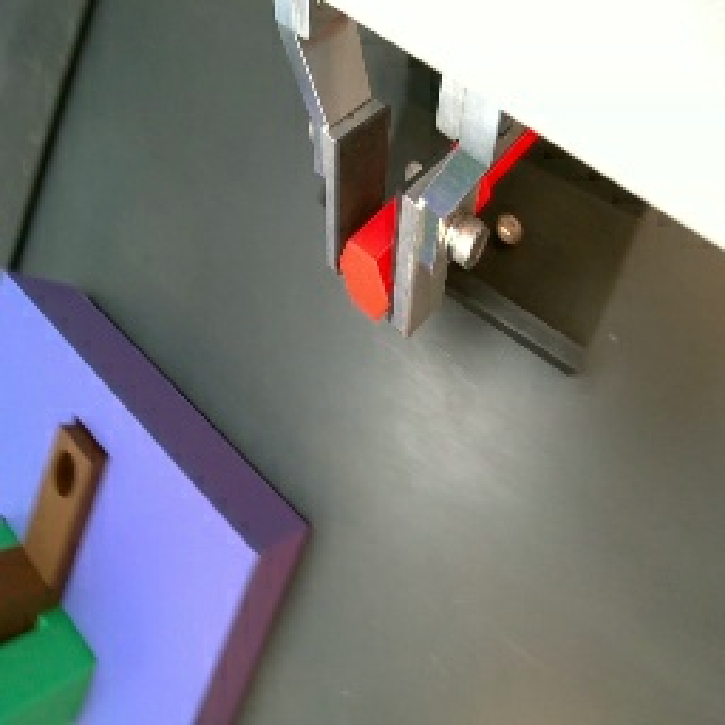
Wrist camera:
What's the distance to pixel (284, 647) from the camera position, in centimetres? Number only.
25.3
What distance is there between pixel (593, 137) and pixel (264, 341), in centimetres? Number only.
22.0
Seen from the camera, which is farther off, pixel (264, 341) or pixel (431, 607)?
pixel (264, 341)
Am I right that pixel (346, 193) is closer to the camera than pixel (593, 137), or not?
no
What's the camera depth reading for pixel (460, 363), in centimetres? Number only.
22.1
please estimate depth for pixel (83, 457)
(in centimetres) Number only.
23.2
